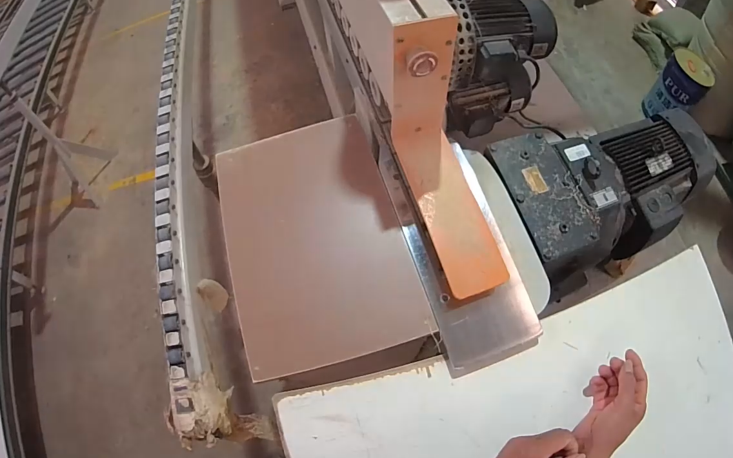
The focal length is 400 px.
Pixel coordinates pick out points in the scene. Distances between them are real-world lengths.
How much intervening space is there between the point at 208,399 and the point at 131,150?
6.813 ft

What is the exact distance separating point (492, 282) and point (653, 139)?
1.737ft

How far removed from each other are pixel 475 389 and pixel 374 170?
0.360m

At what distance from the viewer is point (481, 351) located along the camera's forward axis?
506 mm

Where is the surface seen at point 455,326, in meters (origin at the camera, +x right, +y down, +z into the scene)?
(0.116, 0.131, 0.509)

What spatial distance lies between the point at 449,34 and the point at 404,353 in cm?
40.9

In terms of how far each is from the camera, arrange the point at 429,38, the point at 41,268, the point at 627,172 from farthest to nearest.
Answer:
1. the point at 41,268
2. the point at 627,172
3. the point at 429,38

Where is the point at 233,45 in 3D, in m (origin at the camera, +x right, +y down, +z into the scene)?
(-0.841, -1.128, 2.204)

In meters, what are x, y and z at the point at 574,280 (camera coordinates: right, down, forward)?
(0.478, 0.130, 0.830)

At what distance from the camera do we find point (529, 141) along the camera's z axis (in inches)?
26.02

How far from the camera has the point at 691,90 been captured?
53.29 inches

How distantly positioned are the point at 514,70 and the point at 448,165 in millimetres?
317

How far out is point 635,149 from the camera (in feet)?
2.183

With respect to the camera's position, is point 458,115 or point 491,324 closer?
point 491,324

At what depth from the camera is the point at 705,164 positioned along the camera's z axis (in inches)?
25.66

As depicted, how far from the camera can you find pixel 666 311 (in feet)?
1.677

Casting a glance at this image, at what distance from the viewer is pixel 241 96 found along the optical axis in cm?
197.4

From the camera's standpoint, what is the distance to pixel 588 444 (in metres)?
0.396

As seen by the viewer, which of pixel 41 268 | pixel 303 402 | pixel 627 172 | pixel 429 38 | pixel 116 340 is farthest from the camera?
pixel 41 268

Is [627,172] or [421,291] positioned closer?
[421,291]

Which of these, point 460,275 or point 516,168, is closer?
point 460,275

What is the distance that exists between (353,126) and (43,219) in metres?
2.176

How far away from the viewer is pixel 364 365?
1.704 ft
